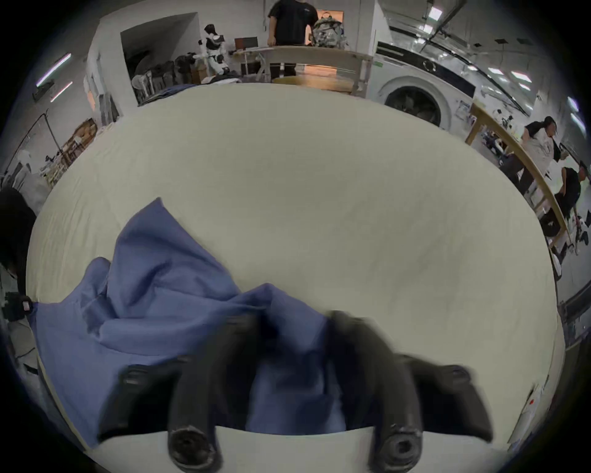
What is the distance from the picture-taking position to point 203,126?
0.274 metres

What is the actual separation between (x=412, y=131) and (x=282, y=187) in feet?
1.215

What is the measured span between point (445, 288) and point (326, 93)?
0.578m

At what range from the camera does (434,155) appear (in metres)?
0.248

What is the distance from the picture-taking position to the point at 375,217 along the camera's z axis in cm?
16.7

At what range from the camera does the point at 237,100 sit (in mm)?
363

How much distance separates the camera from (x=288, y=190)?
184mm

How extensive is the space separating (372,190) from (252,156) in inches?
6.14

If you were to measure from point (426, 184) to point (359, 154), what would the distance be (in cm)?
10.7

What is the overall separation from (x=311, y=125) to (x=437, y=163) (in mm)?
244

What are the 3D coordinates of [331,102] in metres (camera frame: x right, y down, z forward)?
(0.093, -0.343, 0.358)

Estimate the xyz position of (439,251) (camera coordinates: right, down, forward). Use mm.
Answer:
(163, 16, 154)

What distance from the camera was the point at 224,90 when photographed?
462 mm

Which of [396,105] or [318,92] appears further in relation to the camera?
[396,105]

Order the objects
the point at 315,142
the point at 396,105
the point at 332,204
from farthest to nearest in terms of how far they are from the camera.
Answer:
the point at 396,105 → the point at 315,142 → the point at 332,204

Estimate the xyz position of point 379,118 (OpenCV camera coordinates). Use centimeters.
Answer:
(19.9, -27.7, 31.9)

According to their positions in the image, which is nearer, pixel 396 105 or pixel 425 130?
pixel 425 130

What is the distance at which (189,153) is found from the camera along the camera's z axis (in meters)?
0.222

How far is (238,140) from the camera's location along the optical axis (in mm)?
234

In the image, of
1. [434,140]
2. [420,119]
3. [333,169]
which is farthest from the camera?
[420,119]

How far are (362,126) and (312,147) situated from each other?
150mm

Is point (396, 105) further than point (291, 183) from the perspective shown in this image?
Yes

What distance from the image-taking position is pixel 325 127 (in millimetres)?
262
